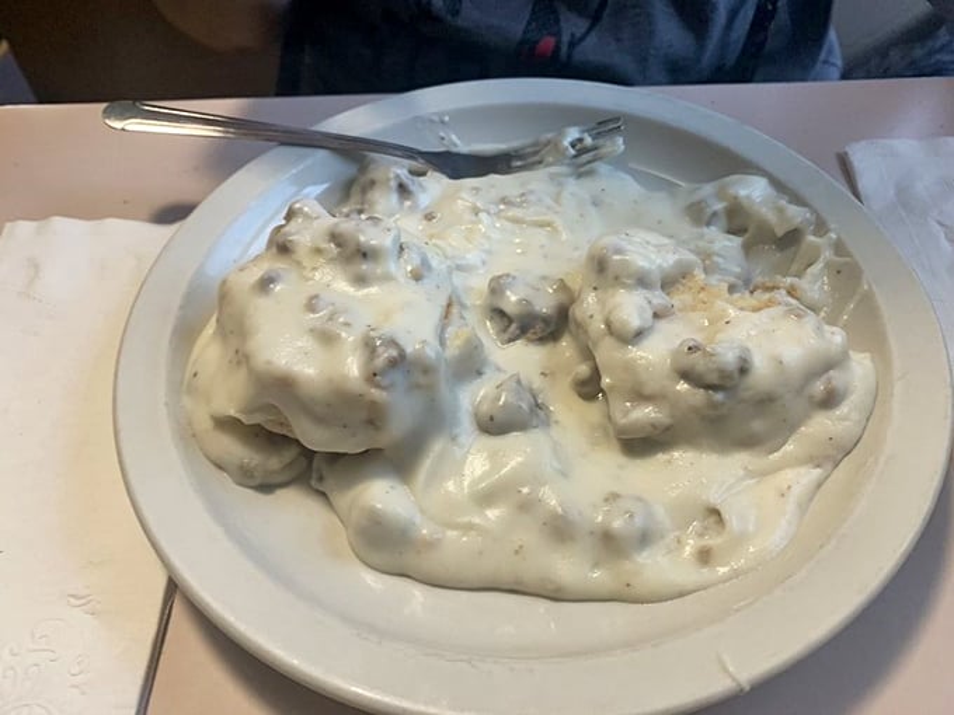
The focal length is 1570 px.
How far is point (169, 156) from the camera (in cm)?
62.5
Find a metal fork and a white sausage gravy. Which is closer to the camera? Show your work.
Metal fork: pixel (435, 160), depth ≈ 56.7 cm
White sausage gravy: pixel (539, 375), depth ≈ 50.3 cm
Compare the depths: 50.3 < 56.7
Answer: white sausage gravy
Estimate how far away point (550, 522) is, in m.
0.462
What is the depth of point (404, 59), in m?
0.632
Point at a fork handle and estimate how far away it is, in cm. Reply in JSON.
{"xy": [240, 131], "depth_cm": 55.5}
